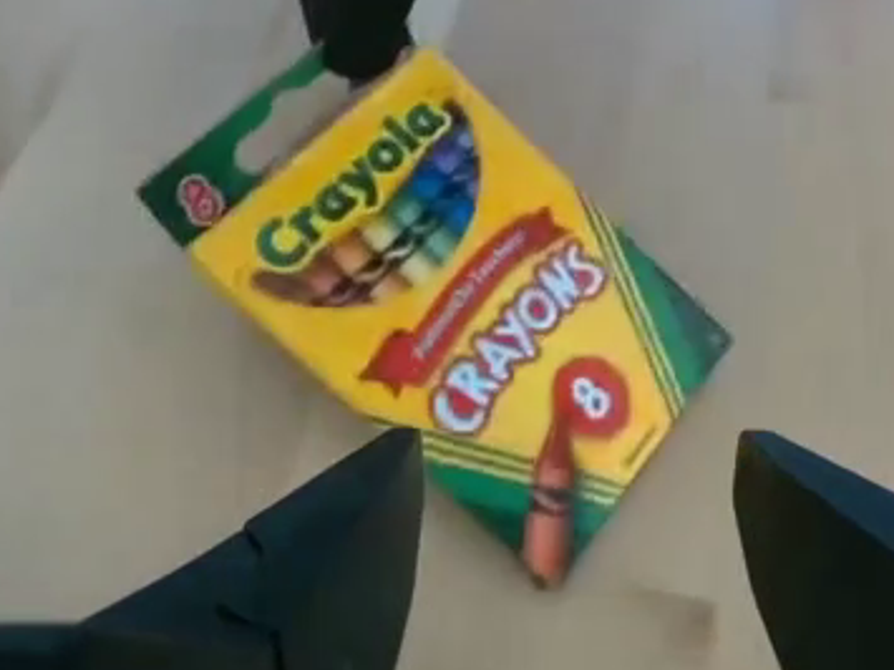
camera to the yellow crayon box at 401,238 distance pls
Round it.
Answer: 0.17m
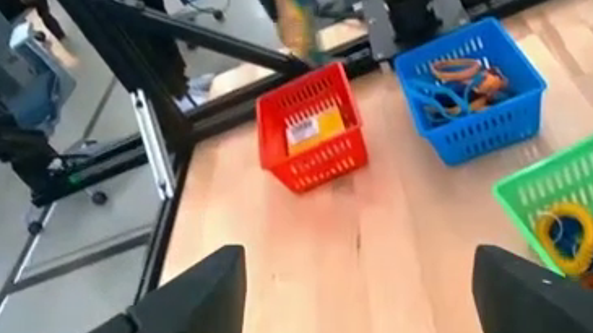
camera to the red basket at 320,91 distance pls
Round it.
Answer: 0.65m
